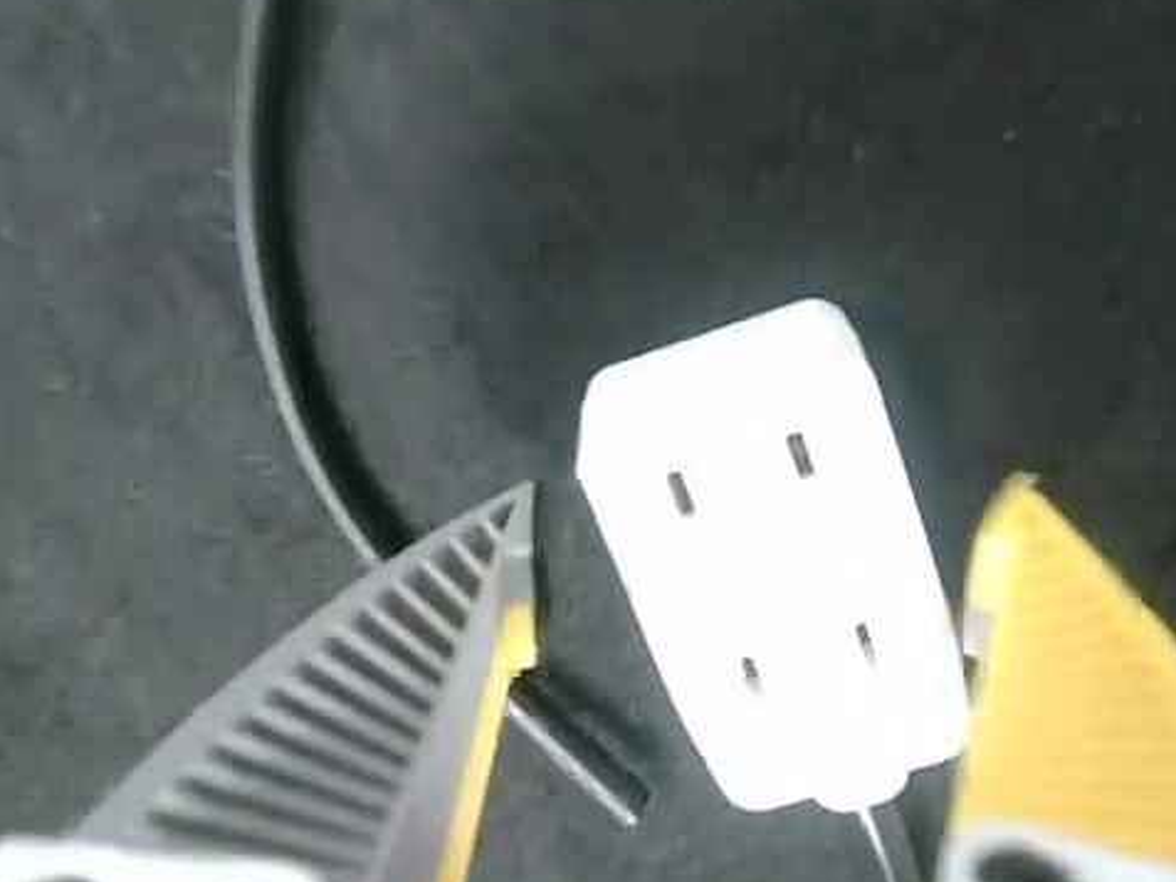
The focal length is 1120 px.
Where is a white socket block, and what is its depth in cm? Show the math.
Pixel: (774, 559)
Edge pixels: (695, 339), (859, 810)
Apparent size = sqrt((859 - 695)^2 + (810 - 339)^2) = 499 px
Real size ≈ 5.5 cm
Depth = focal length * real size / apparent size = 1120 * 5.5 / 499 = 12.3 cm
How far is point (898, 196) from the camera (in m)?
0.12
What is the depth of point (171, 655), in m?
0.14
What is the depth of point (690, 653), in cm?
11.9
